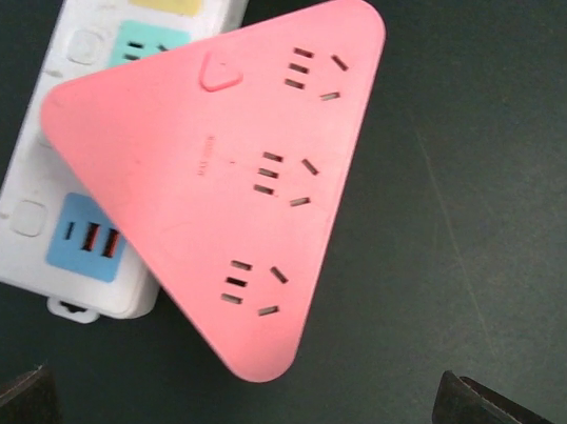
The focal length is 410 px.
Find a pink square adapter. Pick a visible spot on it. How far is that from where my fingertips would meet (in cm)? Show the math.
Where the fingertips would meet: at (247, 398), depth ~ 9.6 cm
Pink square adapter: at (212, 146), depth ~ 15.3 cm
Forward = object depth - fingertip depth = 15.3 - 9.6 = 5.7 cm
Right of the fingertips ~ -1.2 cm
Down from the fingertips ~ -7.3 cm
Total distance = sqrt(forward**2 + right**2 + down**2) = sqrt(5.7**2 + (-1.2)**2 + (-7.3)**2) = 9.3 cm
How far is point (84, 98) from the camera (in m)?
0.151
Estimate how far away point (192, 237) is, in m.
0.152
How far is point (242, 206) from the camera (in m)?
0.153
